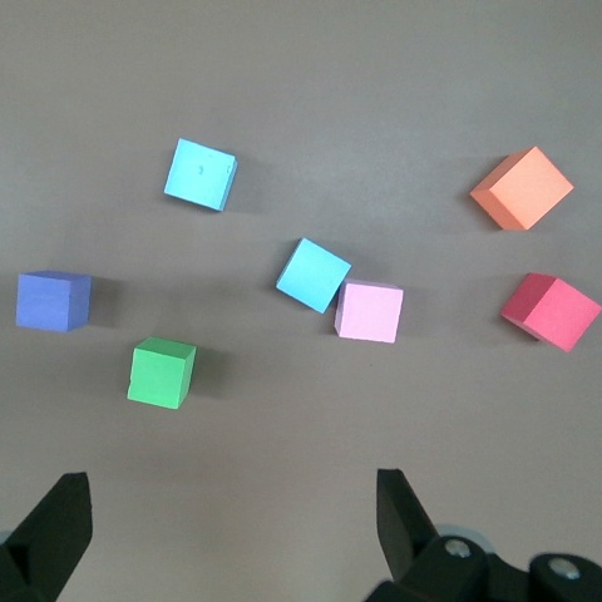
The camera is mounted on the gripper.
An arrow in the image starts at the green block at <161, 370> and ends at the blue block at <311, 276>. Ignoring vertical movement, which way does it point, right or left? right
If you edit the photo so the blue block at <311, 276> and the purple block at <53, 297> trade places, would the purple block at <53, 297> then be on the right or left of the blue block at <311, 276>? right
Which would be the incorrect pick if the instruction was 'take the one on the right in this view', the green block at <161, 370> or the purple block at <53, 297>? the purple block
